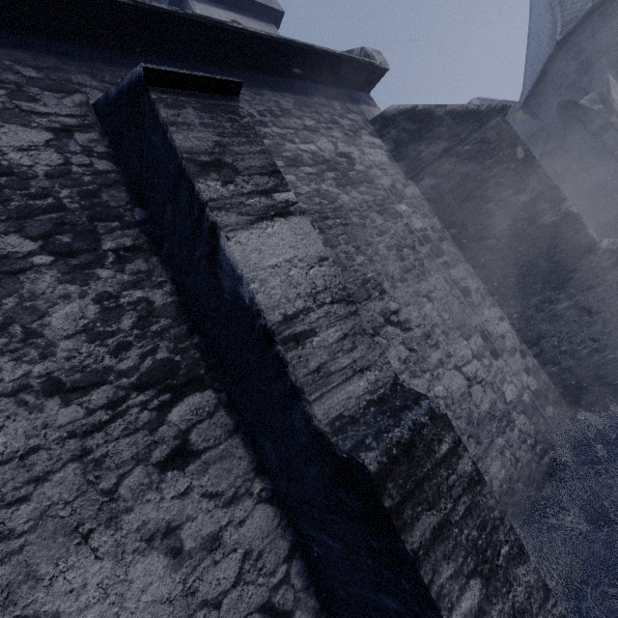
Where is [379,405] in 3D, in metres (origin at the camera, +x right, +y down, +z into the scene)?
(0.39, 0.52, 1.68)

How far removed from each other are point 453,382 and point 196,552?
3021mm

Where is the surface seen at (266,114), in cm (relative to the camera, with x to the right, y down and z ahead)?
(-58, -264, 420)

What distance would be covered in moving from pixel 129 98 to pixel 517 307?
17.6 feet

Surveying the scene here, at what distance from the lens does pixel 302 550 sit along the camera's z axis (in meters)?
2.18

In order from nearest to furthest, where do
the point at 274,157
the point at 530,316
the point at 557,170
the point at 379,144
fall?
1. the point at 274,157
2. the point at 530,316
3. the point at 379,144
4. the point at 557,170

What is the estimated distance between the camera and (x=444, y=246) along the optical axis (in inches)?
192

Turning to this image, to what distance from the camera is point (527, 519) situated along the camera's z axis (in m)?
3.23

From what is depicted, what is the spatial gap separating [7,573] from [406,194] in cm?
564

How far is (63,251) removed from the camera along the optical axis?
90.5 inches

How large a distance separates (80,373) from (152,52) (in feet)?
12.6

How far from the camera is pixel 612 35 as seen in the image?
8.35 metres

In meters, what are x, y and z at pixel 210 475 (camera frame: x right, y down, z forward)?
(-0.67, 1.14, 2.12)

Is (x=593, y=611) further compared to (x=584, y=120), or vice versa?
(x=584, y=120)

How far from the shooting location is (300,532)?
213 centimetres

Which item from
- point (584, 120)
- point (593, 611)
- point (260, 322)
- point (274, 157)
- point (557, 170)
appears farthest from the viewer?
point (557, 170)

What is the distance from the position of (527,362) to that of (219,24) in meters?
6.07

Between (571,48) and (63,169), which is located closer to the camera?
(63,169)

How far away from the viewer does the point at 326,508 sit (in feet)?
5.64

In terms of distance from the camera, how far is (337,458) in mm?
1473

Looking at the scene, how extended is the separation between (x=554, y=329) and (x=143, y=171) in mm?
5602

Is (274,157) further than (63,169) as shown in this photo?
Yes

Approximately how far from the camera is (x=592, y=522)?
301cm
